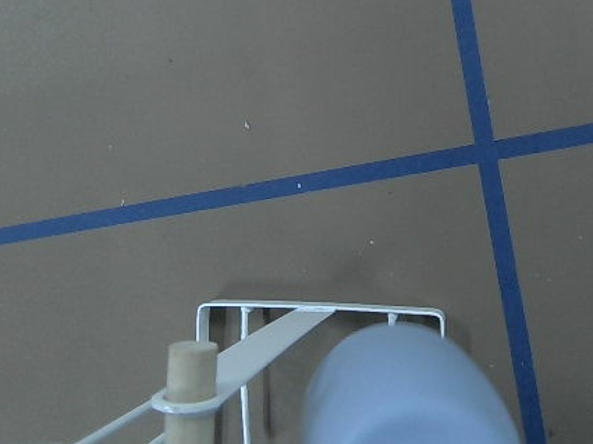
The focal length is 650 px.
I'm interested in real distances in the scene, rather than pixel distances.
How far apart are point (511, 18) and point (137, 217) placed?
228mm

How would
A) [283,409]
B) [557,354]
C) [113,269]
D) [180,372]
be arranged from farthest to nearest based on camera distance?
[113,269] → [283,409] → [557,354] → [180,372]

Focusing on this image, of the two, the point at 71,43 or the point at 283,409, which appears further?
the point at 71,43

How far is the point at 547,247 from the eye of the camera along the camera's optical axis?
31.3 cm

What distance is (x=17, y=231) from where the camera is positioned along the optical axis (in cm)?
39.3

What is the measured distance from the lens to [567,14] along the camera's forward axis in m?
0.307

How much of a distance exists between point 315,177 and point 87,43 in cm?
15.5

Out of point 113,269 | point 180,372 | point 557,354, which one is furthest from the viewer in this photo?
point 113,269

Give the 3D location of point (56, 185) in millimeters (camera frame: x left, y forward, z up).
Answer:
(138, 385, 21)

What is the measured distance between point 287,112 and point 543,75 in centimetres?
13.4

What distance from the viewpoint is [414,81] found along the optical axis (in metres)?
0.328

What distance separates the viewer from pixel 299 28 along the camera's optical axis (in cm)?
34.3

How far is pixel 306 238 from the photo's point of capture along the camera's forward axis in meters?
0.346

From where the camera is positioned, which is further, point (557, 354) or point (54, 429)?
point (54, 429)

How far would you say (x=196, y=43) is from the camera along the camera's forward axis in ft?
1.179

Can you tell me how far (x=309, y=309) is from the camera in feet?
1.096

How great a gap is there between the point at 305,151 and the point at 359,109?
0.120 ft

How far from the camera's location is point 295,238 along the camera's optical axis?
0.348 meters

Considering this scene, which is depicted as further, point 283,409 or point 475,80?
point 283,409

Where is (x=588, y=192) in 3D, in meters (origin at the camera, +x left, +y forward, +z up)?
(-0.143, 0.307, 0.014)

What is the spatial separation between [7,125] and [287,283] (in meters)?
0.192

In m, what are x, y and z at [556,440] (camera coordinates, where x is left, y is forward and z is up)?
(-0.129, 0.315, -0.109)

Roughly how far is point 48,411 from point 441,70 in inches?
11.60
